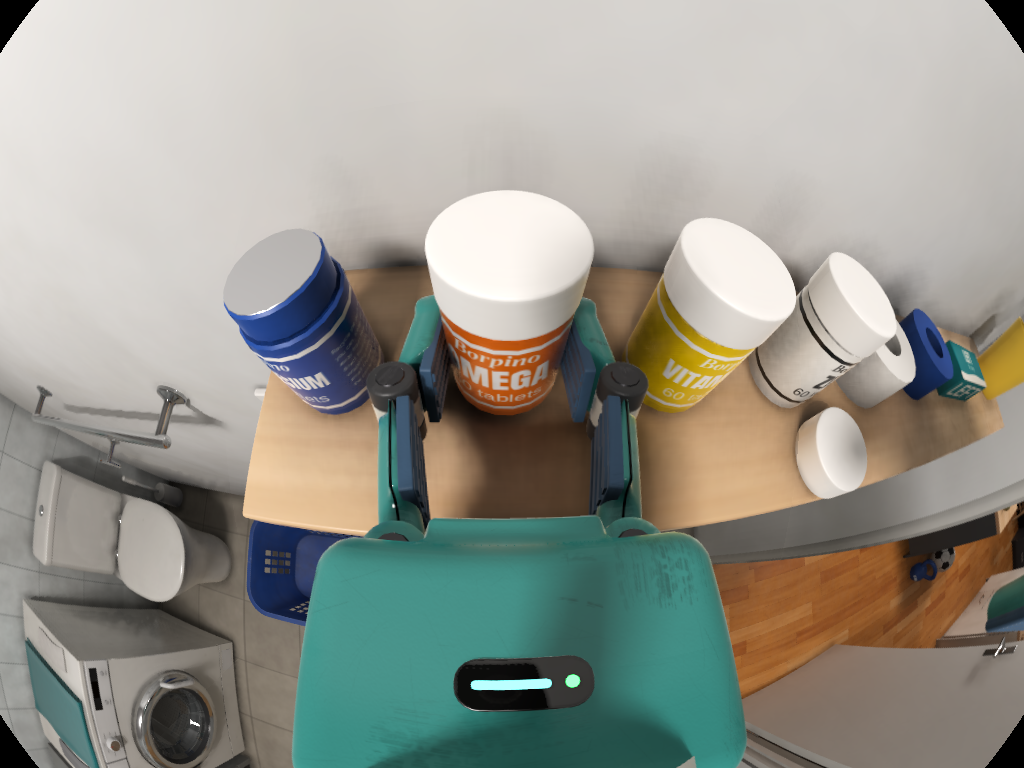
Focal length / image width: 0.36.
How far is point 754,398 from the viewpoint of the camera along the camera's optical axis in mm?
161

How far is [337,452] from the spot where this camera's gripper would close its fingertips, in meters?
0.085

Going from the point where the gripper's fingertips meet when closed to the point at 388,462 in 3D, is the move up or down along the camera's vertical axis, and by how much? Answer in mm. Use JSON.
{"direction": "down", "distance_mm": 34}

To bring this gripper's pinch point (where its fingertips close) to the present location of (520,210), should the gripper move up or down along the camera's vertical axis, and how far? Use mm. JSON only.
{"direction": "up", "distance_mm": 34}

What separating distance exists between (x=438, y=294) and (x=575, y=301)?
37mm

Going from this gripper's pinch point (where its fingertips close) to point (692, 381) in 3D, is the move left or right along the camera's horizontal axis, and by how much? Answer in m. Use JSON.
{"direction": "right", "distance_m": 0.071}

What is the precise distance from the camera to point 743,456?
0.482ft

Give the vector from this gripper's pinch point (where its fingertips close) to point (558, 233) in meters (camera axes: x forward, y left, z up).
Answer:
(-0.042, -0.015, 0.025)

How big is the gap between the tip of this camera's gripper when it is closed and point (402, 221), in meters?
0.087

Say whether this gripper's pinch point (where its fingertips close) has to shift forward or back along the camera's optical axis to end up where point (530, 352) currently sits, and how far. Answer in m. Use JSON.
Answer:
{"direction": "back", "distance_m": 0.029}

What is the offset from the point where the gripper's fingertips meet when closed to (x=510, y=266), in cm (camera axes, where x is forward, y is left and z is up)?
(-4.9, -0.2, 1.3)

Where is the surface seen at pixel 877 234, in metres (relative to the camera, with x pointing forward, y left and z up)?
(0.139, -0.238, 0.097)

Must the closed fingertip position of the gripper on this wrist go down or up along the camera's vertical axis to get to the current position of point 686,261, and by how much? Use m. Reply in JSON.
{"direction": "up", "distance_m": 0.021}

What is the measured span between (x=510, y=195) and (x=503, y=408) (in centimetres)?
7.8

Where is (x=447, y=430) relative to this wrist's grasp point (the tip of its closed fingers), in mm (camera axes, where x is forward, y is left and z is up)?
(14, 24, -35)

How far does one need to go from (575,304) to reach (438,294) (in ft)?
0.122

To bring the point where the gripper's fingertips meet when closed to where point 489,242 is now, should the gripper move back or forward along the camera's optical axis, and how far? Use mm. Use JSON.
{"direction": "back", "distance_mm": 45}

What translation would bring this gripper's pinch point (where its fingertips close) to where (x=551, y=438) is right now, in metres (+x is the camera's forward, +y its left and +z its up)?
(0.014, -0.018, -0.038)

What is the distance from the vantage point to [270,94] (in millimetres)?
91

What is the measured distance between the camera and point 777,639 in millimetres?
1076
